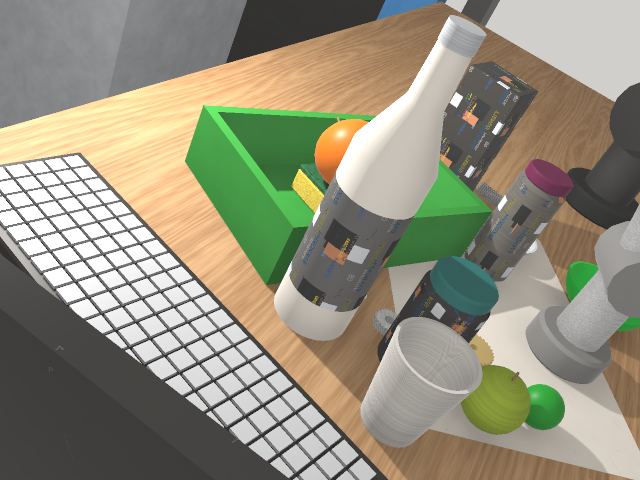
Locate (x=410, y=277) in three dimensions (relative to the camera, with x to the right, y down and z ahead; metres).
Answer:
(0.103, 0.043, 0.746)

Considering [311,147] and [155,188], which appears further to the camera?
[311,147]

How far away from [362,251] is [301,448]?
164mm

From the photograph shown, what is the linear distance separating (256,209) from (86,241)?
162mm

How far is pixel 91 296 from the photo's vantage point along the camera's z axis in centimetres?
52.2

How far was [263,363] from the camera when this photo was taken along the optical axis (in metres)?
0.54

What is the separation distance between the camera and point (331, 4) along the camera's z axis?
414.4cm

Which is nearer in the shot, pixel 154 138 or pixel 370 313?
pixel 370 313

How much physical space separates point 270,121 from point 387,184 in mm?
290

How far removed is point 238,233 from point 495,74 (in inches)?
15.22

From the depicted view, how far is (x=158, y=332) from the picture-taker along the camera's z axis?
1.696 ft

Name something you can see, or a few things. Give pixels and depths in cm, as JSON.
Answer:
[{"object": "gear", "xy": [383, 320], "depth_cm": 65.2}, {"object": "keyboard", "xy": [163, 314], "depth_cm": 53.3}]

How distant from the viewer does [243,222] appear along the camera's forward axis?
0.66 metres

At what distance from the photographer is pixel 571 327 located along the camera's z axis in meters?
0.70

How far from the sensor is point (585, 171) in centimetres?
115.1

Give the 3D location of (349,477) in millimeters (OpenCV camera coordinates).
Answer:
(22, 176, 483)

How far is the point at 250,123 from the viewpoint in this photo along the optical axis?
74.2cm

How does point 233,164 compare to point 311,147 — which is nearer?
point 233,164
